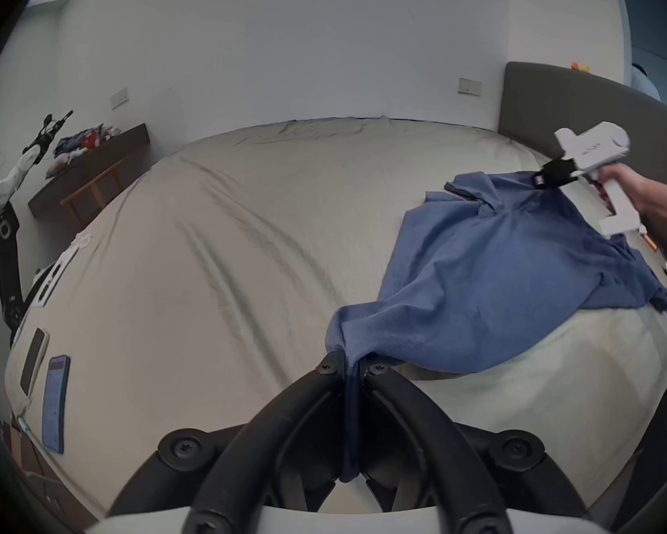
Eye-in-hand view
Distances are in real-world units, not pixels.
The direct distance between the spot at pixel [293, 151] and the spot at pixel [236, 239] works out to 44 centimeters.
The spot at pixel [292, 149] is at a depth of 67 centimeters.
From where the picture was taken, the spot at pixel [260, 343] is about 21 centimeters away.
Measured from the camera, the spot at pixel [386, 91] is 97 centimeters away.
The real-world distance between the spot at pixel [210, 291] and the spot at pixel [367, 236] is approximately 22 centimeters.
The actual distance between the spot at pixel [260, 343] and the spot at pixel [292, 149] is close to 65 centimeters.
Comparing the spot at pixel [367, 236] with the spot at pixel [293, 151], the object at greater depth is the spot at pixel [293, 151].
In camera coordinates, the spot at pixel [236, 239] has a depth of 34 centimeters.
